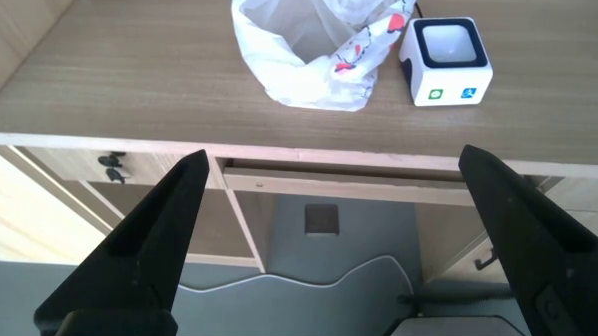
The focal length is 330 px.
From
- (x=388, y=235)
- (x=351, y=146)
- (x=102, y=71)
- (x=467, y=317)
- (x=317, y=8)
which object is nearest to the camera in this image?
(x=351, y=146)

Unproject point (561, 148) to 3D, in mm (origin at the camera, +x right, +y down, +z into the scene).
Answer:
(336, -25, 416)

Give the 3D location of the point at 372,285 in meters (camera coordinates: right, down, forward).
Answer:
(0.224, 0.359, 0.992)

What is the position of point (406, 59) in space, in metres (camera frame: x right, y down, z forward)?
(0.152, -0.153, 0.465)

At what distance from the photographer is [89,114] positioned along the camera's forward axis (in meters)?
0.447

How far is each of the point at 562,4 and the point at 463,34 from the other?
32.6 centimetres

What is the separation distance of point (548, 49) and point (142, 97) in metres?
0.630

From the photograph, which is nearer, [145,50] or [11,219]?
[145,50]

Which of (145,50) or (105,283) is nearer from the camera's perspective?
(105,283)

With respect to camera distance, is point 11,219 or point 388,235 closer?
point 11,219

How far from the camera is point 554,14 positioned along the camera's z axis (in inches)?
22.89

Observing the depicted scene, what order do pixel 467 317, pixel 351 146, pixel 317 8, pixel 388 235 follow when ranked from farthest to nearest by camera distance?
pixel 388 235 > pixel 467 317 > pixel 317 8 > pixel 351 146

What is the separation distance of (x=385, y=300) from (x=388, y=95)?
0.718 meters

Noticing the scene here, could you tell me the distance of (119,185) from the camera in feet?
2.262

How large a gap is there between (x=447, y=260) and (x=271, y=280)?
51.0 cm

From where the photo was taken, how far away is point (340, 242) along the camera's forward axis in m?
1.070

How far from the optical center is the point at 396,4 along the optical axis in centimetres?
45.8

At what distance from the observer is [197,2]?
0.598 meters

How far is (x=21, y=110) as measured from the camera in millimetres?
454

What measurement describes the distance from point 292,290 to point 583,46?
0.877 meters

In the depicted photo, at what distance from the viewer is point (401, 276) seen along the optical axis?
39.57 inches

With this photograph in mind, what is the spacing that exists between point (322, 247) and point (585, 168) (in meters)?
0.759

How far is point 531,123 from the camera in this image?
17.27 inches
